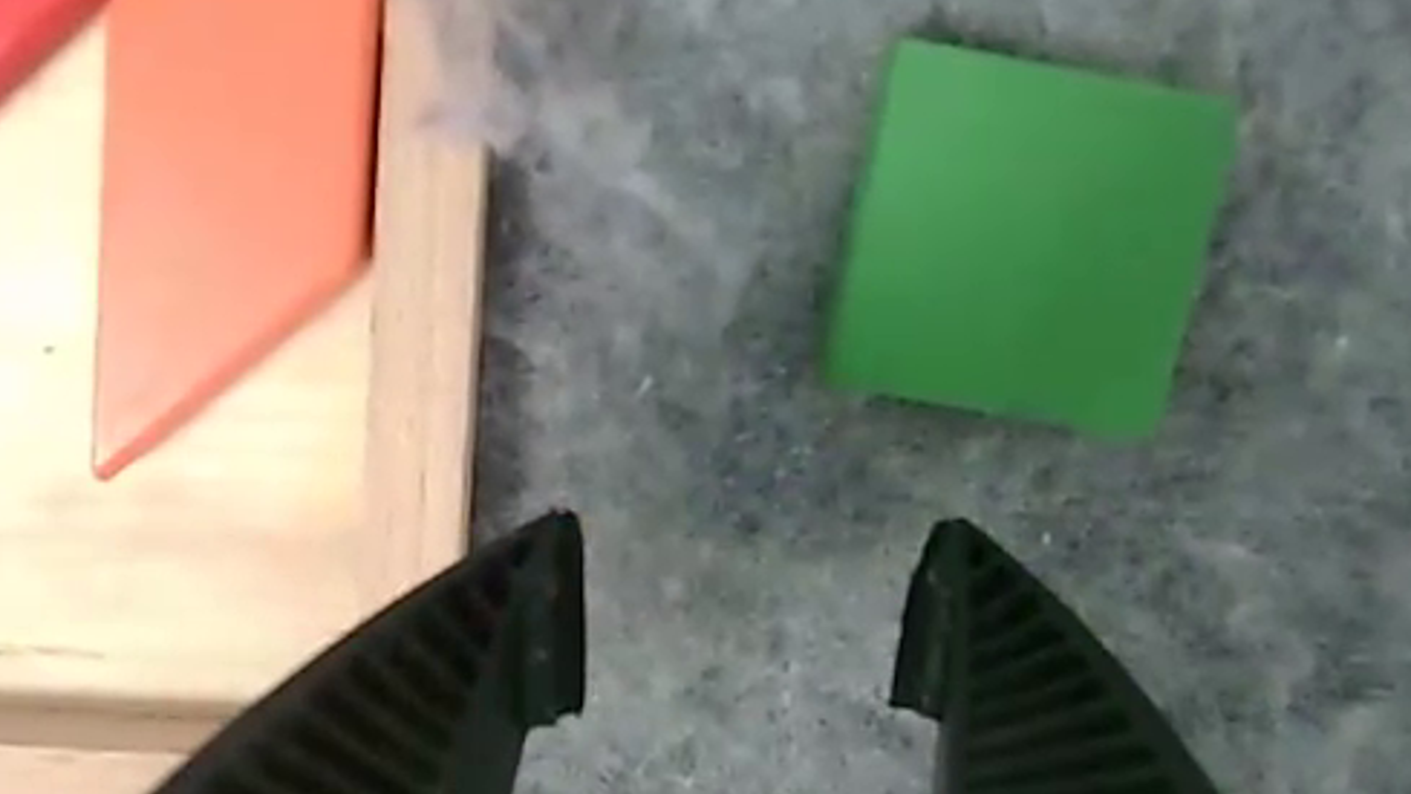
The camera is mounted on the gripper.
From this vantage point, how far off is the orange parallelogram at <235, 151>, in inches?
5.5in
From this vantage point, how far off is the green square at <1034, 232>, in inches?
5.5in
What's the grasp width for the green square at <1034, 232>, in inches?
1.5in
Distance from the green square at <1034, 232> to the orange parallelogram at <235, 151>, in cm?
8.5cm
